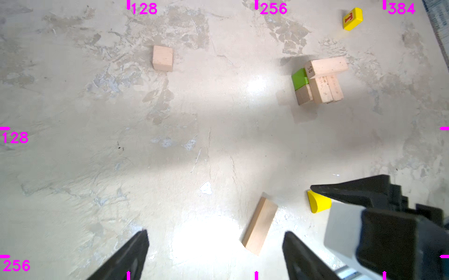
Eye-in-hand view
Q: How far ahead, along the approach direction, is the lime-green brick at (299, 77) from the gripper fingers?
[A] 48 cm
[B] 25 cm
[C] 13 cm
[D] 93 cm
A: B
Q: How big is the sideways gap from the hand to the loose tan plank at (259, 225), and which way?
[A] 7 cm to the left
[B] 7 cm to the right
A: B
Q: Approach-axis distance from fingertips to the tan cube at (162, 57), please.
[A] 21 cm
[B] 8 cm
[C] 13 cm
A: A
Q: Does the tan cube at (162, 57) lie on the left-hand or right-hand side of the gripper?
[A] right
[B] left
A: B
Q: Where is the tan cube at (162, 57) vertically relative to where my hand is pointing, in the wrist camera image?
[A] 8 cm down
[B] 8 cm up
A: B
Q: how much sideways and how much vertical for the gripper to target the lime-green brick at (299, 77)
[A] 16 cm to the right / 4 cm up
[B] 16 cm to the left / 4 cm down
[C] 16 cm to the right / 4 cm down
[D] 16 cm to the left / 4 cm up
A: A
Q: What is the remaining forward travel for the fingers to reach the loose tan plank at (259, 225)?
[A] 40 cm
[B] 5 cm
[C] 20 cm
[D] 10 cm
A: D
